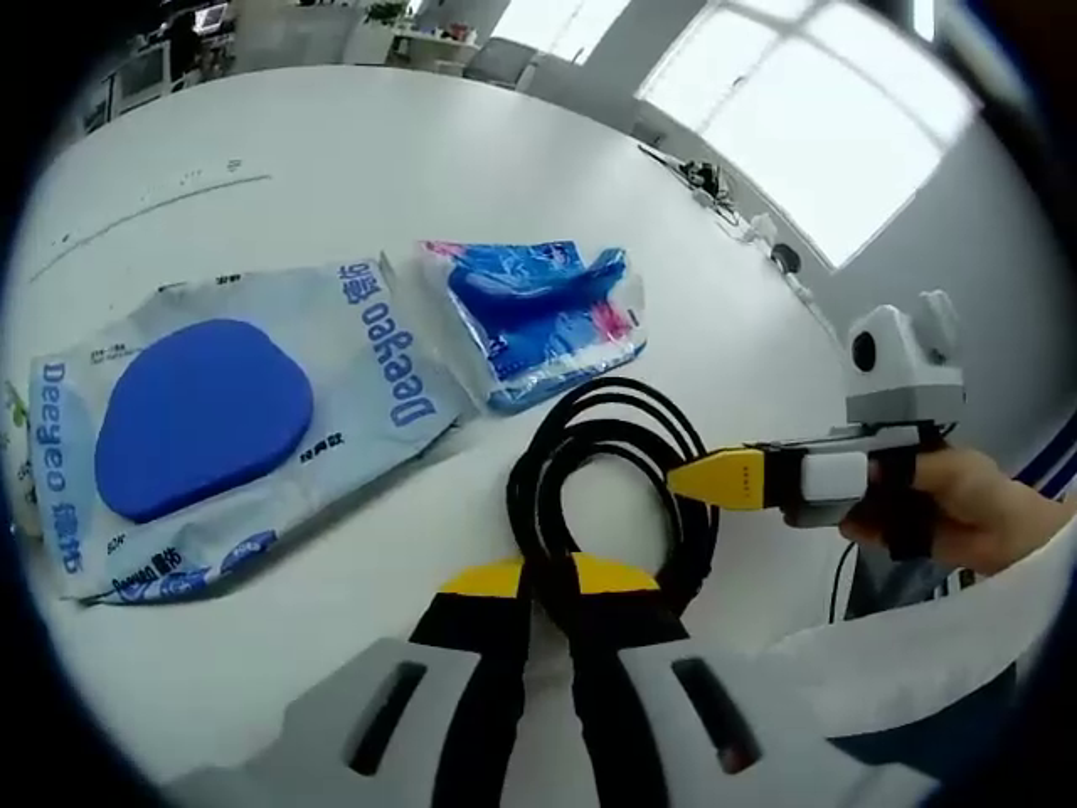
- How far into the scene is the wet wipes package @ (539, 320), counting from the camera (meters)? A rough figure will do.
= 0.19
